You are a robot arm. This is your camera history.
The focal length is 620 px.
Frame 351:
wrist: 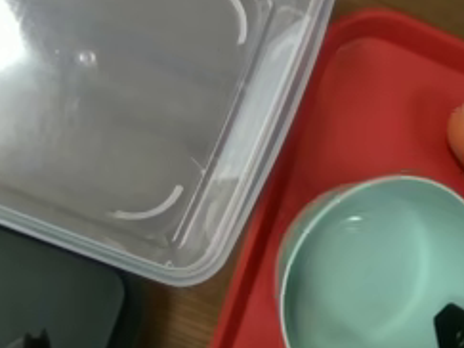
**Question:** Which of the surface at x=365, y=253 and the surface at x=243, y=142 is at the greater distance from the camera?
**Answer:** the surface at x=365, y=253

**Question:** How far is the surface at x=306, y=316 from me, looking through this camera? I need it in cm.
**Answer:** ~33.0 cm

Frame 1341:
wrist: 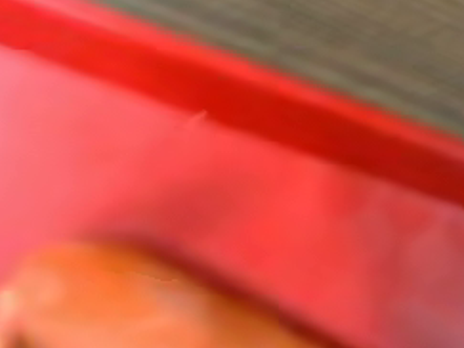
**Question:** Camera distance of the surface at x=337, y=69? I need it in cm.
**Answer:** ~15.5 cm

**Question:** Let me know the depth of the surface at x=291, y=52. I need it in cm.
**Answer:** ~15.4 cm

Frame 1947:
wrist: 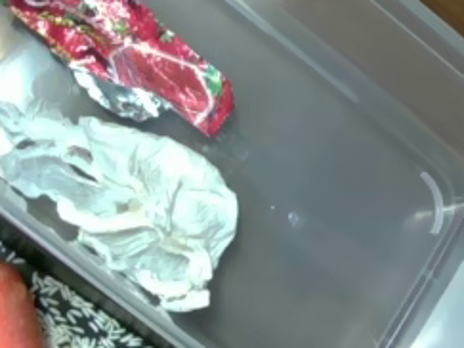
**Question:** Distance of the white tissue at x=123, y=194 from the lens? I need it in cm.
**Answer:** ~31.5 cm

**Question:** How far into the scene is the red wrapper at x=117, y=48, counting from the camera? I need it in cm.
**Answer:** ~34.7 cm

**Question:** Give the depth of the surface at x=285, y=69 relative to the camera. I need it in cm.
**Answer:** ~37.5 cm

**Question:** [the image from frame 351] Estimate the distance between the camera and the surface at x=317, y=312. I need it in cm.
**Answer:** ~33.5 cm

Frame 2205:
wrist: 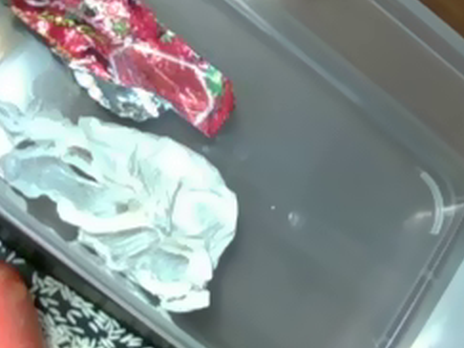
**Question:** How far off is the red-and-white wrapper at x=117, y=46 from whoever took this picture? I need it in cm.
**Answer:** ~34.7 cm

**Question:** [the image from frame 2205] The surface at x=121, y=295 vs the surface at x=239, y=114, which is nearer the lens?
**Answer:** the surface at x=121, y=295

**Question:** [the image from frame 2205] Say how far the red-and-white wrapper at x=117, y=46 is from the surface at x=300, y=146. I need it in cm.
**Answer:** ~11.9 cm

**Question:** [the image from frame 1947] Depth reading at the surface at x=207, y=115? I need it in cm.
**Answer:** ~34.8 cm

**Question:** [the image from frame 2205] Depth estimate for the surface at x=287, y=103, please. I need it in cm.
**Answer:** ~37.2 cm

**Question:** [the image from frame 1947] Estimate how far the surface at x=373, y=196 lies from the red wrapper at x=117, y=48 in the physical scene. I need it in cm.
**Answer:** ~17.2 cm

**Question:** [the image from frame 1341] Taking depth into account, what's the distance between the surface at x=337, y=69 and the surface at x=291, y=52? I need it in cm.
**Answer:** ~1.2 cm

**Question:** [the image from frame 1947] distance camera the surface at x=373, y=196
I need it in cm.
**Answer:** ~37.1 cm

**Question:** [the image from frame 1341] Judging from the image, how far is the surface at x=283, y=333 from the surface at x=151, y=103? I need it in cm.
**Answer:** ~6.1 cm

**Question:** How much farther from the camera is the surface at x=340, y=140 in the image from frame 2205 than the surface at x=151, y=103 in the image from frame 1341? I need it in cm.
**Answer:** 22.6 cm

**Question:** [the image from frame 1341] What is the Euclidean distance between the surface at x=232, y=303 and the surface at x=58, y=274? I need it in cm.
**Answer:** ~3.9 cm

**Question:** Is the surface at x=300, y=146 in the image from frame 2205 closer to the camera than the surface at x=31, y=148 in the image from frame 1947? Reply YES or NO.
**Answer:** NO

